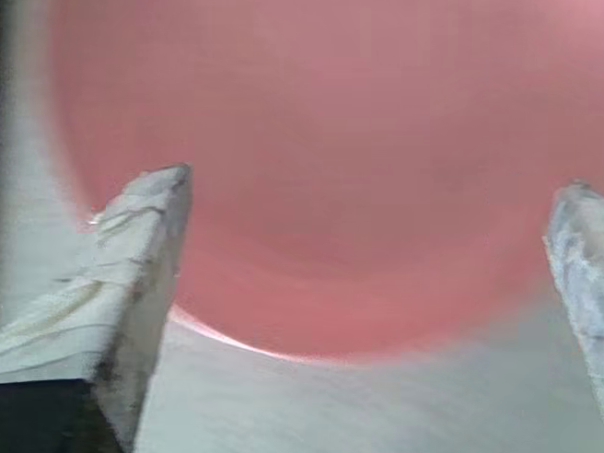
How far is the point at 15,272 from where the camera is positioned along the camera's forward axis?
0.224 metres

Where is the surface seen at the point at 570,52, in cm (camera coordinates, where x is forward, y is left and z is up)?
(22.2, -10.1, 6.6)

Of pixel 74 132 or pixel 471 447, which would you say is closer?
pixel 74 132

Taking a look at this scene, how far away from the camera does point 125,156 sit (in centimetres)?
20.7

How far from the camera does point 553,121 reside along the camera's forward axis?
22.6 centimetres

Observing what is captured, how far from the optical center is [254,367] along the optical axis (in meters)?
0.240

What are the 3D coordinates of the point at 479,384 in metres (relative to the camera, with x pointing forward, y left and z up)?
(0.252, -0.075, -0.067)

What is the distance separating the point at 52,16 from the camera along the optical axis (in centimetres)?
18.6

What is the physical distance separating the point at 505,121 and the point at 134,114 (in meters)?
0.138

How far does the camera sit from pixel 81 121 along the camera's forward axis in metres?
0.198

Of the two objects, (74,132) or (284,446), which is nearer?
(74,132)

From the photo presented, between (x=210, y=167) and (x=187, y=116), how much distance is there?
0.020 metres

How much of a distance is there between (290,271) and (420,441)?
0.095m

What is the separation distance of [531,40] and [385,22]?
0.184 feet

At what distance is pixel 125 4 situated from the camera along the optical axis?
0.201 metres

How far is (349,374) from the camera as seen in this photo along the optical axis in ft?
0.803

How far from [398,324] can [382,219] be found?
0.041m

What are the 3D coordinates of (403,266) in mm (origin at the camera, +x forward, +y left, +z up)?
(232, -40, -15)

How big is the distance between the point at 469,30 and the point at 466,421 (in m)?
0.160

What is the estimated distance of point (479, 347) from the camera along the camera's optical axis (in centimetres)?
24.9
